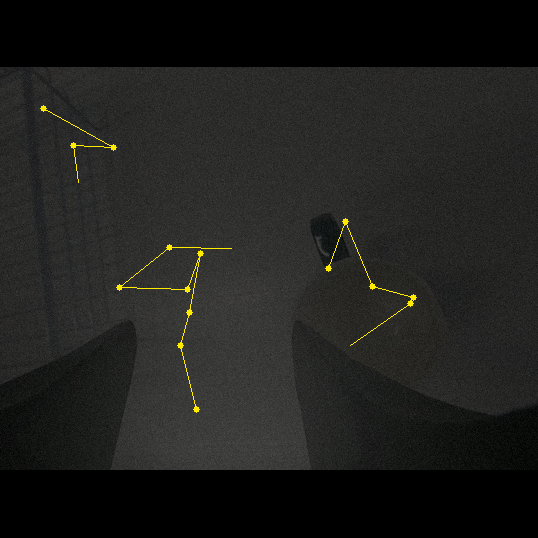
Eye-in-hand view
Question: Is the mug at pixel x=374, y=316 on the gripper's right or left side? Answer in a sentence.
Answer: To bring the tool in line with the mug at pixel x=374, y=316, nudge it right.

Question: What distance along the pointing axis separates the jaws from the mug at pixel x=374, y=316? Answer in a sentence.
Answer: The axial distance from the jaws to the mug at pixel x=374, y=316 is 101 millimeters.

